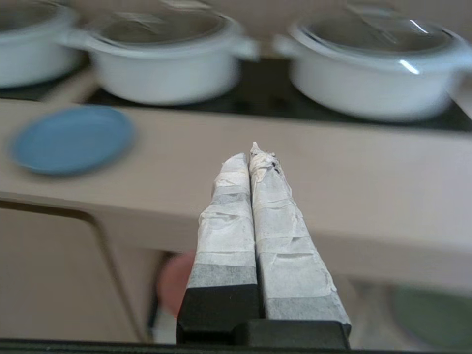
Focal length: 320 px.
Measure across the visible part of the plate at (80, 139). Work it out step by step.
Real size ≈ 19.6 cm
Edge pixels: (13, 159), (132, 124)
Size in pixels = √((132 - 13)² + (159 - 124)²) = 124 px
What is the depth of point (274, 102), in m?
0.683
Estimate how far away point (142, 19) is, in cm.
78.6
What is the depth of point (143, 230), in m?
0.470
